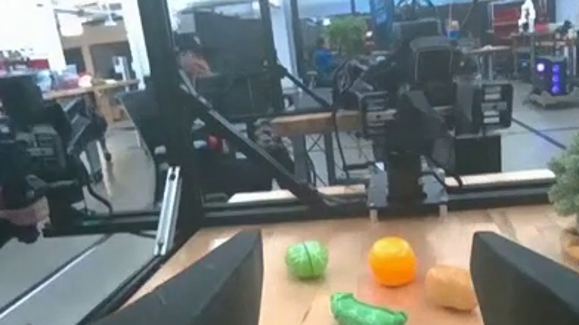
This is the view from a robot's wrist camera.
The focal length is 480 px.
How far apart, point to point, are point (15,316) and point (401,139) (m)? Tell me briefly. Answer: distance from point (15,316) to point (401,139) is roughly 2.502 m
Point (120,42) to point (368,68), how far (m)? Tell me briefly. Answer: The distance of point (120,42) from point (368,68) is about 4.934 m.
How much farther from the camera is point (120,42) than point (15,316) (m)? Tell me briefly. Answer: Depth-wise, point (120,42) exceeds point (15,316) by 2.673 m.
